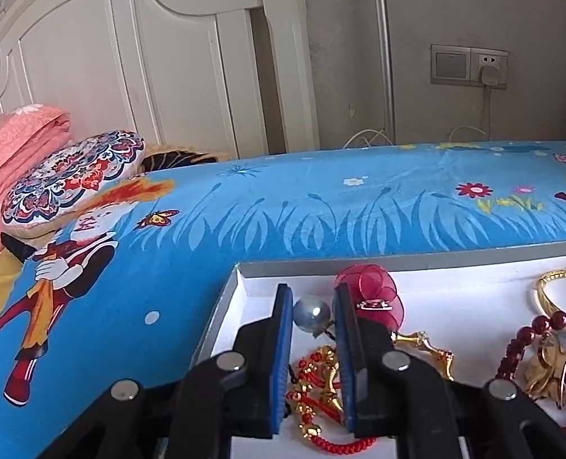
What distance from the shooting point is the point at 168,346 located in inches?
8.63

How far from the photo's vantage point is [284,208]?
34.1 centimetres

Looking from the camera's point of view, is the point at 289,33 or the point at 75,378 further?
the point at 289,33

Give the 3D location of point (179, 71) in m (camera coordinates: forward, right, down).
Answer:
(0.780, -0.266, -0.388)

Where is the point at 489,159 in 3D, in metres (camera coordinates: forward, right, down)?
(0.367, 0.252, -0.084)

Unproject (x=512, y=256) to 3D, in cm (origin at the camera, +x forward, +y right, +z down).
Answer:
(19.8, 15.4, 2.0)

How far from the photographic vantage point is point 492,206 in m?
0.289

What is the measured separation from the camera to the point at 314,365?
0.603 feet

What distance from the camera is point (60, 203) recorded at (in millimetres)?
547

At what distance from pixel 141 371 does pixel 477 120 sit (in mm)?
779

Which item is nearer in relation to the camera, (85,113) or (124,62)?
(124,62)

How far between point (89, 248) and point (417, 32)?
0.708 meters

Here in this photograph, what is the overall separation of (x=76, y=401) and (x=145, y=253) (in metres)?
0.158

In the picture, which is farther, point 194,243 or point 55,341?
point 194,243

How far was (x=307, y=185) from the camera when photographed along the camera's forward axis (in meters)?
0.374

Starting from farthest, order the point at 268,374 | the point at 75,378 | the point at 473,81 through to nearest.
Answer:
1. the point at 473,81
2. the point at 75,378
3. the point at 268,374

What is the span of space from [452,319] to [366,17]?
0.669 meters

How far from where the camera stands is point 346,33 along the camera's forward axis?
0.658 meters

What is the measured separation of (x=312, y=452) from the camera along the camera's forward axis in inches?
5.76

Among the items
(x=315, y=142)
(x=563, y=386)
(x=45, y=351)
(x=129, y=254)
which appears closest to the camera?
(x=563, y=386)

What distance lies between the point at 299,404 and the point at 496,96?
0.752m

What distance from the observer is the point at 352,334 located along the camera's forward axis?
8.7cm

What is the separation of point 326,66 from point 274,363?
2.475 ft
